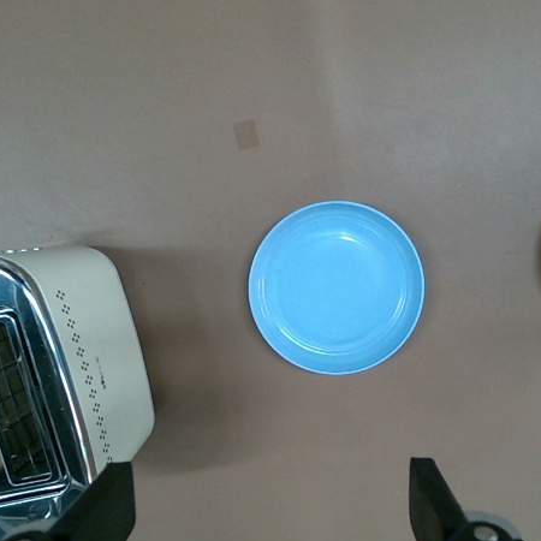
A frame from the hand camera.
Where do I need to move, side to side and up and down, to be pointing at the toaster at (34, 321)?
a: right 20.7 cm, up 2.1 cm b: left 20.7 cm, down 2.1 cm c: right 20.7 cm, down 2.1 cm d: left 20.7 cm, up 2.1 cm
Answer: d
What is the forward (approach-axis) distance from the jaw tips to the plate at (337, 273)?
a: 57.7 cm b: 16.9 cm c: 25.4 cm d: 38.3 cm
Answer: d
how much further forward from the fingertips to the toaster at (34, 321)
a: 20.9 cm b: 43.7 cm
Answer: a
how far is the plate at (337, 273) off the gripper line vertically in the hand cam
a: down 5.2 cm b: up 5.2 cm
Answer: b
